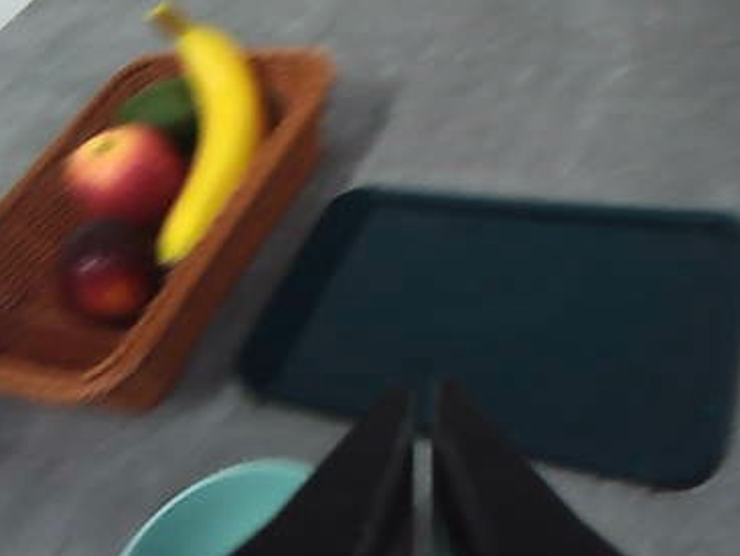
To make the centring error on the dark tray located at 532,315 worse, should the camera be rotated right or left?
Options: right | left
-> left
If someone accidentally deleted half the image and the part of the dark tray located at 532,315 survived, which half went, left or right?
Options: right | left
-> left
